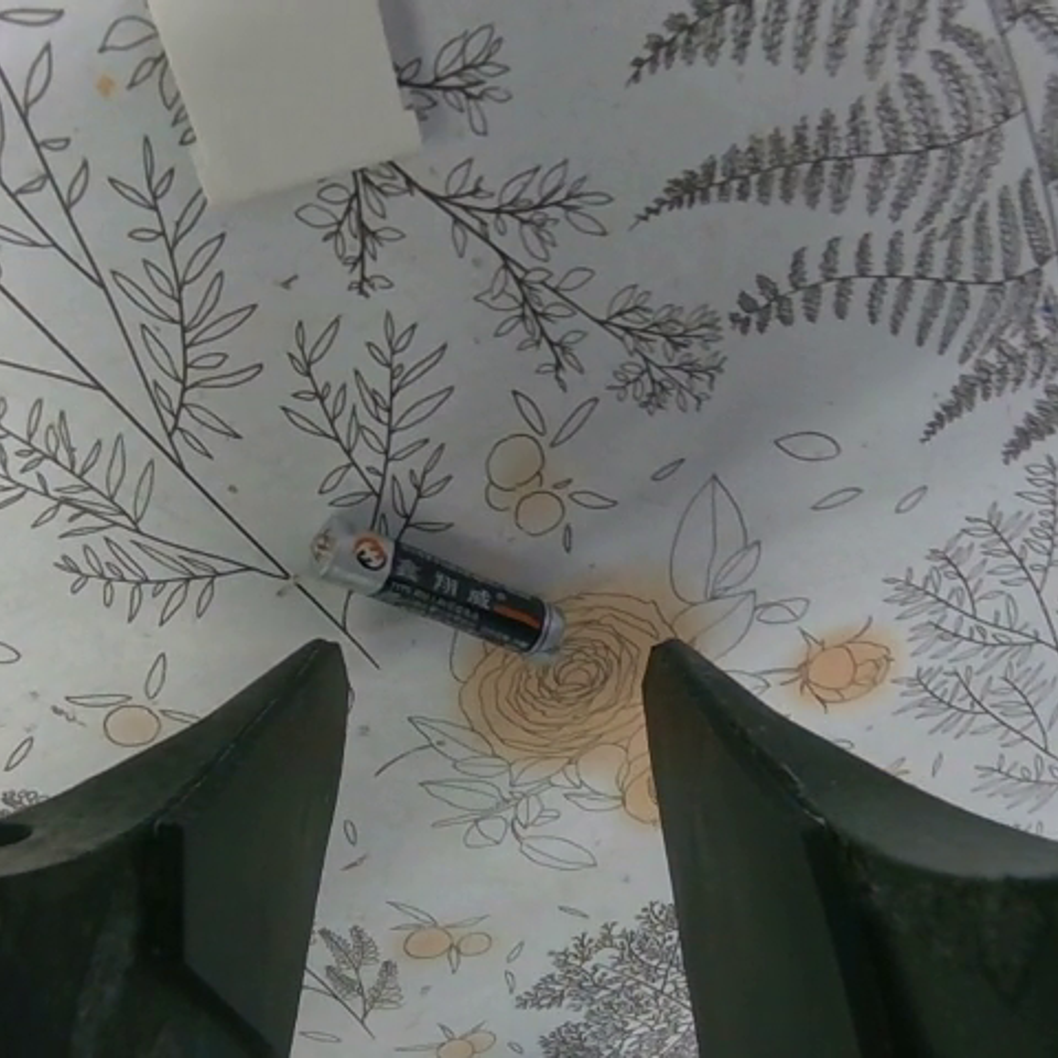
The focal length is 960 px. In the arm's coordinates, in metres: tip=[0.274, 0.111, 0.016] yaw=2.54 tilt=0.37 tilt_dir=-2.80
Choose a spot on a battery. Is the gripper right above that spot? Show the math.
Battery: at (369, 563)
Where the gripper would land: (485, 633)
Offset right in the image ~ -0.018 m
Offset up in the image ~ 0.017 m
Image right, in the arm's axes = (cos(yaw), sin(yaw)) = (cos(2.54), sin(2.54)) = (-0.824, 0.566)
Image up, in the arm's axes = (-sin(yaw), cos(yaw)) = (-0.566, -0.824)
Move = offset right * image right + offset up * image up = -0.018 * (-0.824, 0.566) + 0.017 * (-0.566, -0.824) = (0.005, -0.024) m
Target = tip + move = (0.274, 0.111) + (0.005, -0.024) = (0.279, 0.087) m
Length of the move = sqrt(0.005**2 + (-0.024)**2) = 0.025 m
Lined up (within 0.02 m)? 0.025 >= 0.02, so no
